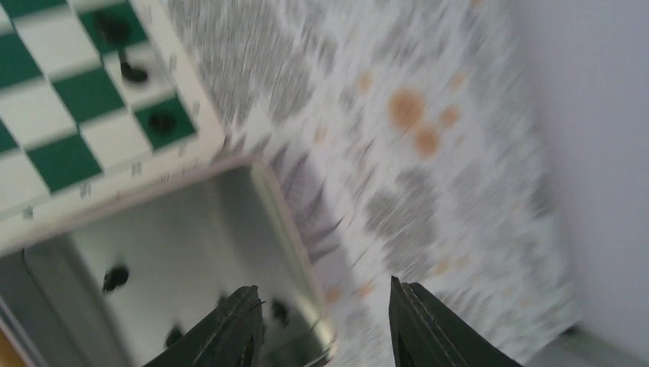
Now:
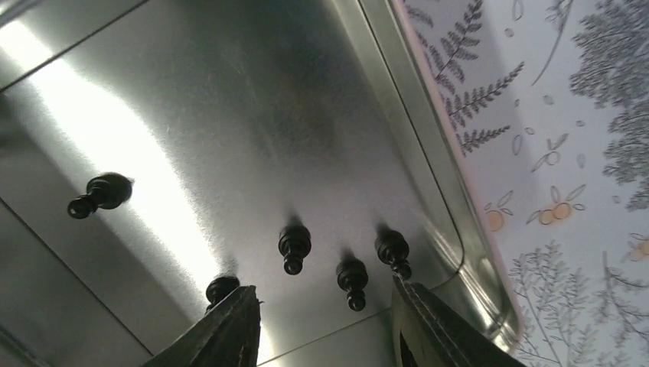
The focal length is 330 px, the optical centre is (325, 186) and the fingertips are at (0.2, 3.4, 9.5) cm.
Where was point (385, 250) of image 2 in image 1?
[276, 311]
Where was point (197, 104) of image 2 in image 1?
[173, 240]
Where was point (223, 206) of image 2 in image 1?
[182, 286]
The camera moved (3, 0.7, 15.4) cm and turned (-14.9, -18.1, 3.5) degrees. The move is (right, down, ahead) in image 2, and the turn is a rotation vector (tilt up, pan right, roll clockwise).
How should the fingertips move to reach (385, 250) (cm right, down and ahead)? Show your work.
In image 1: (276, 311)
Lens distortion: too large to triangulate
Depth: about 16.2 cm
Right of the camera = (x - centre x) * depth / focal length = (385 - 325) * 16.2 / 330 = 2.9 cm
Down from the camera = (y - centre y) * depth / focal length = (250 - 186) * 16.2 / 330 = 3.1 cm
Offset = (right, down, depth) - fingertips = (2.9, 3.1, 16.2) - (0.2, 3.4, 9.5) = (2.7, -0.3, 6.7) cm
Would the fingertips close on that exact spot? no
